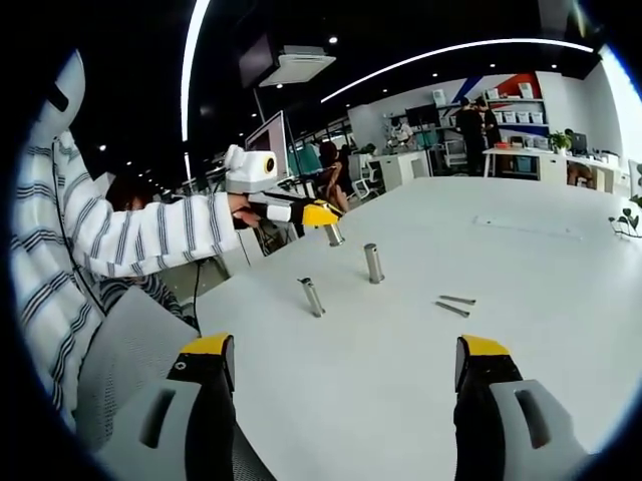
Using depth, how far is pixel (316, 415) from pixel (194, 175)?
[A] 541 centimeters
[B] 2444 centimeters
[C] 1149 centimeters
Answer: [A]
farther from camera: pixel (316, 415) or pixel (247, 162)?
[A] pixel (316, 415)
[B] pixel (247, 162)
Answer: [B]
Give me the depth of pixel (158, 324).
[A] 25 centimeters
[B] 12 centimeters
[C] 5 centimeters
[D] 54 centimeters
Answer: [A]
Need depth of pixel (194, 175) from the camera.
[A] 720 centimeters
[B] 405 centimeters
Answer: [B]
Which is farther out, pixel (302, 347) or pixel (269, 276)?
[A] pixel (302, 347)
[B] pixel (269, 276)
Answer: [B]
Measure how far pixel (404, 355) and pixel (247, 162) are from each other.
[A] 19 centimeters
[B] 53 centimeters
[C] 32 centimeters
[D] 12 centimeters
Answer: [C]
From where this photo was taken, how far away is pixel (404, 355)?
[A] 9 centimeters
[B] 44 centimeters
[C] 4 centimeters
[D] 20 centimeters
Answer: [D]
